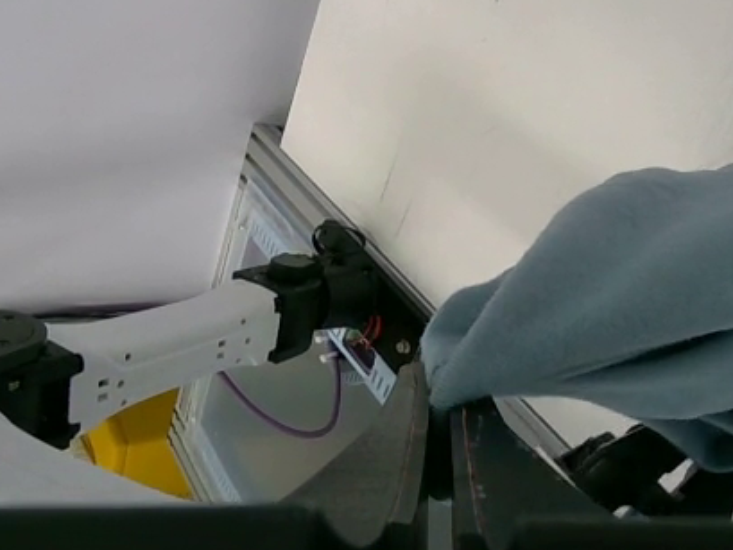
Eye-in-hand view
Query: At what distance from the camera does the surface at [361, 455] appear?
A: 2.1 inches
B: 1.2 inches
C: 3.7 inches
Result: C
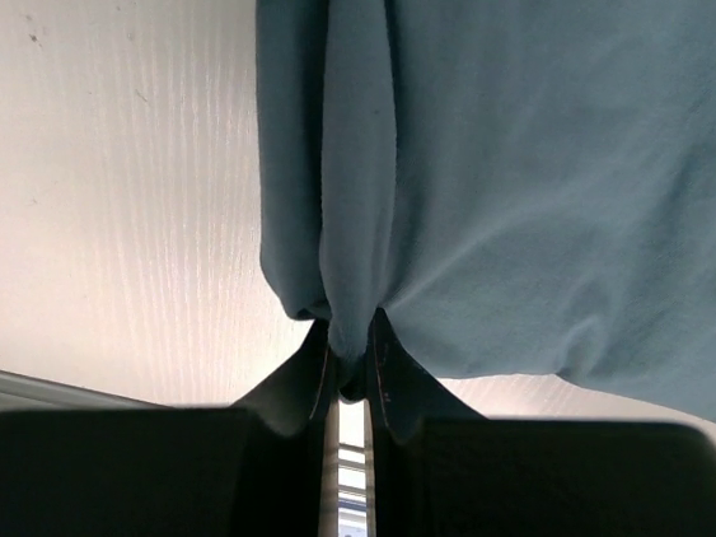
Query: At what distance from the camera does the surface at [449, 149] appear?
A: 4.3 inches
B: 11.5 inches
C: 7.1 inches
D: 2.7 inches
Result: C
